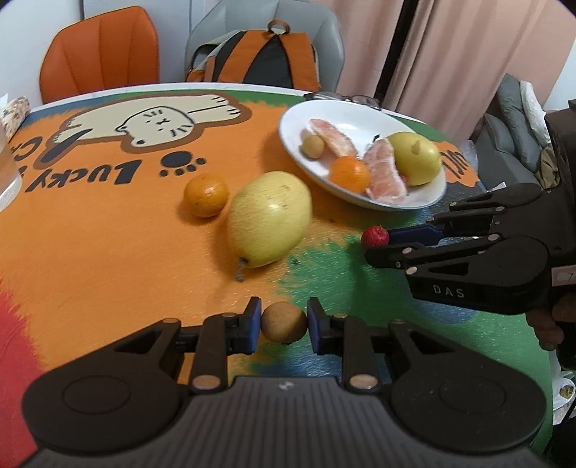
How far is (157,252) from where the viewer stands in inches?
8.21

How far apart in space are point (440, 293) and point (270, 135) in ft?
0.92

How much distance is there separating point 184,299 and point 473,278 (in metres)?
0.19

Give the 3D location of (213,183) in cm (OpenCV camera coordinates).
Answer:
(-6.0, -4.8, 21.7)

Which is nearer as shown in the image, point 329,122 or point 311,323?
point 311,323

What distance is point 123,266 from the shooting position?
0.641 feet

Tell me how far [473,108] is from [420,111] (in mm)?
463

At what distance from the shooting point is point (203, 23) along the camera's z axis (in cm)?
57.7

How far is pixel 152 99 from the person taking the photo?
364mm

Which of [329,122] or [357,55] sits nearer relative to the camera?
[329,122]

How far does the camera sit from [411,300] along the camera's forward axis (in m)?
0.21

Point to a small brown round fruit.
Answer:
(284,323)

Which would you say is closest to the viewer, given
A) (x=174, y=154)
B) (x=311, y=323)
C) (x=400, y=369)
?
(x=400, y=369)

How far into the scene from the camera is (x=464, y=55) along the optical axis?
1.06 metres

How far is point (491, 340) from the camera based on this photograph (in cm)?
19.8

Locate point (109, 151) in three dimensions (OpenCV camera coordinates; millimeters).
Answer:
(-226, -115, 278)

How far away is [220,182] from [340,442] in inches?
8.36

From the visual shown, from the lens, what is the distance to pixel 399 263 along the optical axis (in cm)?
17.4
